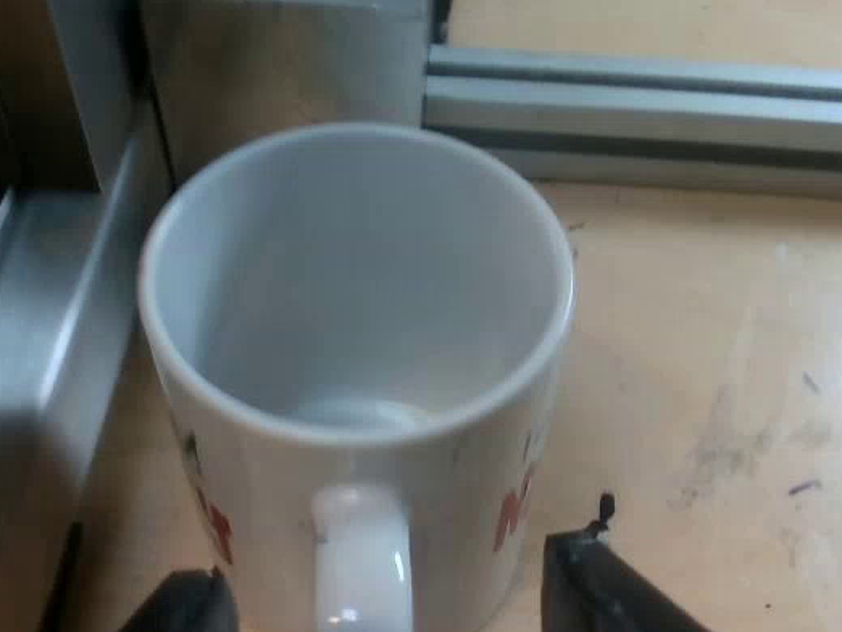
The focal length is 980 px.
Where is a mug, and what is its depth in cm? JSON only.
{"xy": [358, 366], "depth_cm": 26.1}
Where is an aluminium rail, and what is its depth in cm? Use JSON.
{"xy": [639, 108], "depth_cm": 31.8}
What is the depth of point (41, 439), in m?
0.220
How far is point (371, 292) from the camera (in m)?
0.237
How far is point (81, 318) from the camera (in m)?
0.240
